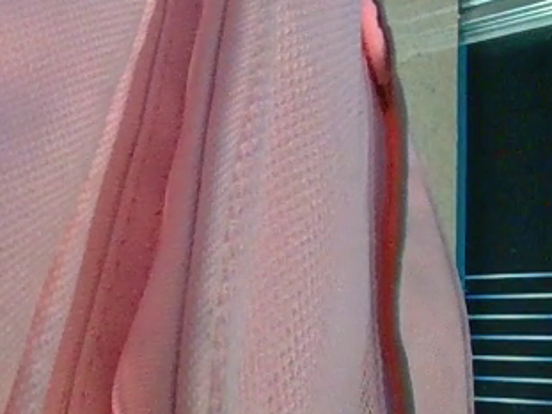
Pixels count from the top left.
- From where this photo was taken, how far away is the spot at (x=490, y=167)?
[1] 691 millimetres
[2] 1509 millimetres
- [1] 691 millimetres
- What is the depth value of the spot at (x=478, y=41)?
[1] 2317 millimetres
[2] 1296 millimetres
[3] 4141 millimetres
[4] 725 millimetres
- [4] 725 millimetres
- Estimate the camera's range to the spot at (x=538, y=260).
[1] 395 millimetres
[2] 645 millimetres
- [2] 645 millimetres
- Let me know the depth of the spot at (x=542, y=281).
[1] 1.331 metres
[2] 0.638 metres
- [2] 0.638 metres
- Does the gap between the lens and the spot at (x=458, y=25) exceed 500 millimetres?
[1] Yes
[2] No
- [1] Yes
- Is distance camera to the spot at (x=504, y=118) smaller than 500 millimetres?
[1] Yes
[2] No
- [2] No
